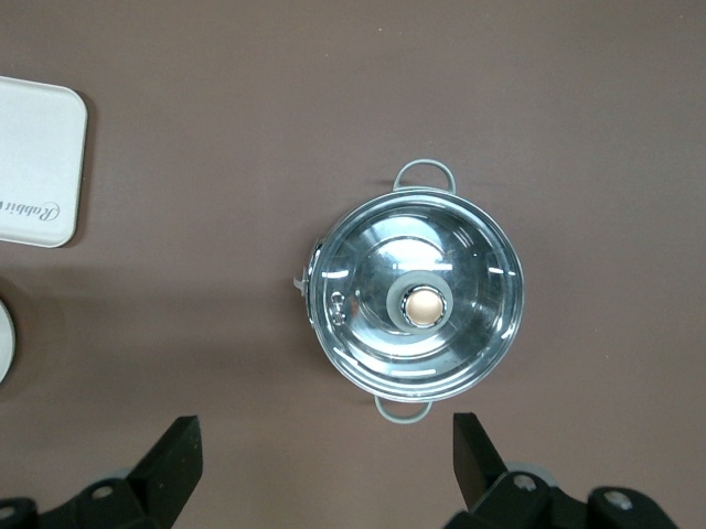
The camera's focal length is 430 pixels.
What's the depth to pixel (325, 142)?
58.9 centimeters

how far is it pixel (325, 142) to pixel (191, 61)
21.4 centimeters

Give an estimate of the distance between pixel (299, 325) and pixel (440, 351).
19.9 centimeters

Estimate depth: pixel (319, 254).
54.8 centimeters

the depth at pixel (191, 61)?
57.9 centimeters

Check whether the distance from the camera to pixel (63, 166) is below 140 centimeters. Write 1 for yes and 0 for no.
1

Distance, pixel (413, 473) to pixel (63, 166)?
66.1 centimeters

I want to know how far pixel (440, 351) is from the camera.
57.3 centimeters

